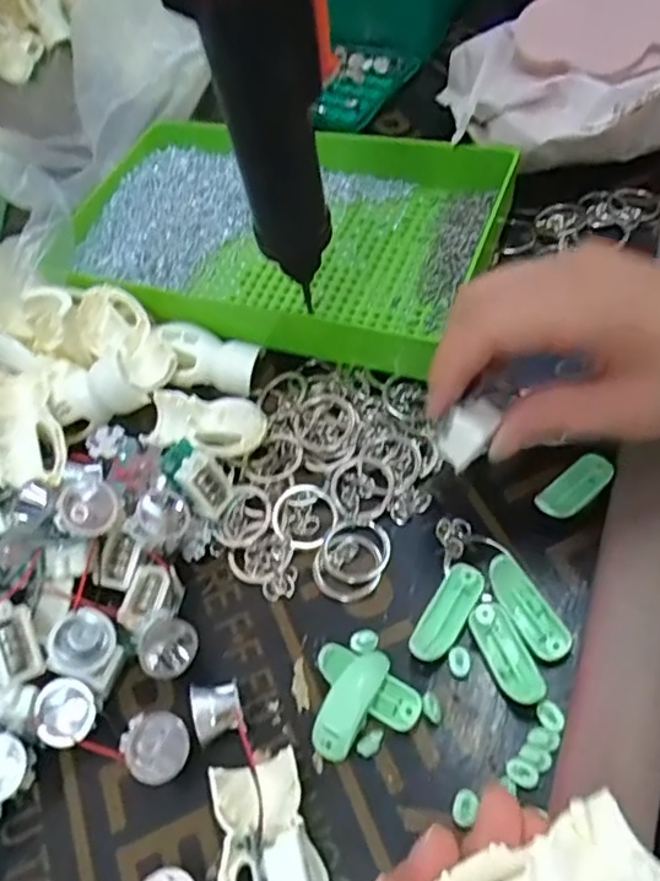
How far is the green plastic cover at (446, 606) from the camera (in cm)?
27.4
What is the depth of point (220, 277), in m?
0.373
